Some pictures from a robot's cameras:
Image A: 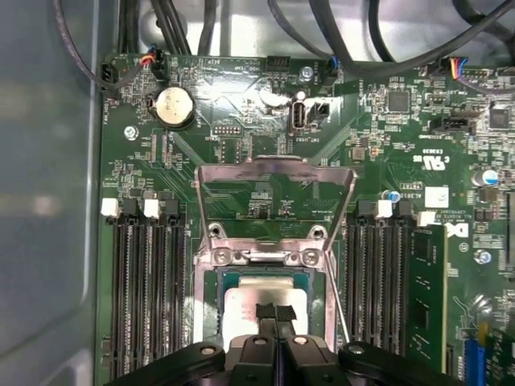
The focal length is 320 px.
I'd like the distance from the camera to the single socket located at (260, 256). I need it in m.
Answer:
0.168 meters
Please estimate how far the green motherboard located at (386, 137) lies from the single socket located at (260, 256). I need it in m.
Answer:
0.096 meters
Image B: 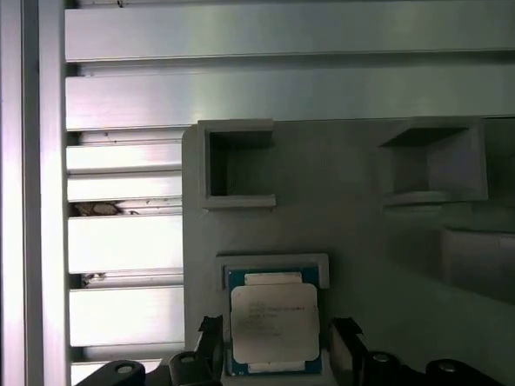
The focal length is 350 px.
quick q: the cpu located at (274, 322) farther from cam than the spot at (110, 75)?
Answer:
No
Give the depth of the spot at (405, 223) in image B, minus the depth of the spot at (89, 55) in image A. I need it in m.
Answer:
0.026 meters
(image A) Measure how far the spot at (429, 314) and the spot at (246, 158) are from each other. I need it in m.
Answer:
0.120 meters
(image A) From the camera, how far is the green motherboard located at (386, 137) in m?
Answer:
0.177 meters
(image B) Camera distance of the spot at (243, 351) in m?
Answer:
0.169 meters
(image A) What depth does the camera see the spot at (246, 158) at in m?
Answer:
0.175 meters
